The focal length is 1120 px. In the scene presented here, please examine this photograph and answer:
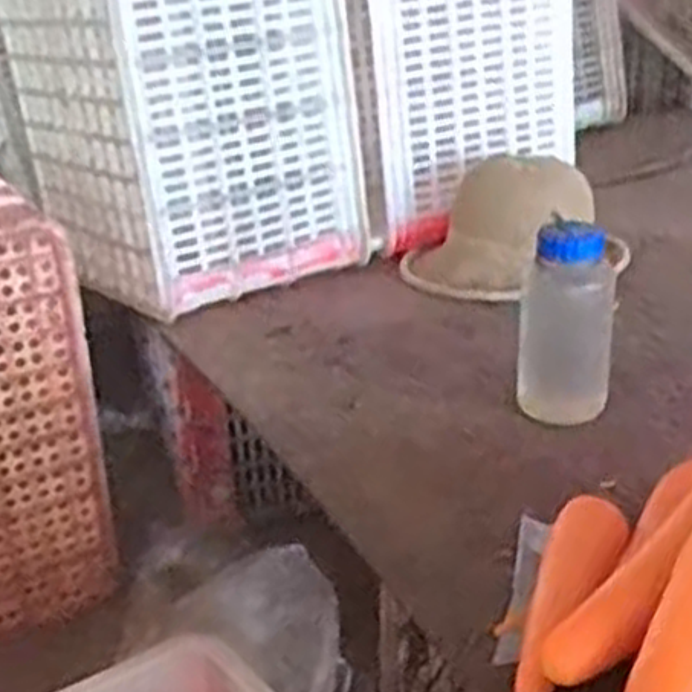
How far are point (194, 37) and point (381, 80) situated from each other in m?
0.237

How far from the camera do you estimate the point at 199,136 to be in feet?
4.057

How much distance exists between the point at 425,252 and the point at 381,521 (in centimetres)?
59.9

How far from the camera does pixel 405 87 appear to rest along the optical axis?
133.9 centimetres

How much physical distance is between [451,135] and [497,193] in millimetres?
109

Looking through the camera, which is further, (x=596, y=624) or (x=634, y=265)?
(x=634, y=265)

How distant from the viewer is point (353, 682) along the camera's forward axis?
1.129 meters

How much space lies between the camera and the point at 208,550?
1.430 meters

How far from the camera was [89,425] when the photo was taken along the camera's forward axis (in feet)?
4.093

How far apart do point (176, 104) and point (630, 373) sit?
1.812 ft

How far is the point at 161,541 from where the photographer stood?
140.4 cm

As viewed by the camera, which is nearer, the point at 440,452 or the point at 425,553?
the point at 425,553

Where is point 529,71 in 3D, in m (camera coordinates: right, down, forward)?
(0.227, -0.339, 1.405)

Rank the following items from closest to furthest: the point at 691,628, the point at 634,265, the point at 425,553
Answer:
the point at 691,628 → the point at 425,553 → the point at 634,265

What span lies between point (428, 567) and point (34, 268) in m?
0.552

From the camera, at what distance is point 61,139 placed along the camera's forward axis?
130.9 centimetres

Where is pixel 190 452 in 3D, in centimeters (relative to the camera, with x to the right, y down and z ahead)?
(-19.7, 13.6, 141.7)

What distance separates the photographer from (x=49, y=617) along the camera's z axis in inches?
50.13

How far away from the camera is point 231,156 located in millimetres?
1272

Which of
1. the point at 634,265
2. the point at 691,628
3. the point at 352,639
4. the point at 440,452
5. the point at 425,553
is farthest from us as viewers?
the point at 634,265

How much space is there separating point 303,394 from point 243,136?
14.71 inches

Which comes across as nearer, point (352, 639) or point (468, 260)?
point (352, 639)

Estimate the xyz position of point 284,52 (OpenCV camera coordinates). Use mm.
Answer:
(-67, -324, 1267)
